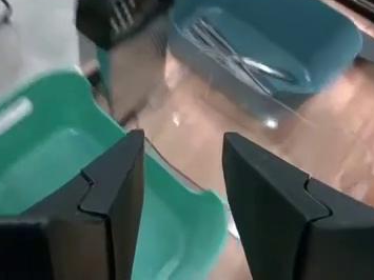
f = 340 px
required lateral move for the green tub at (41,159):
left
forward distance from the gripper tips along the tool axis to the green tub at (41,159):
30.7cm
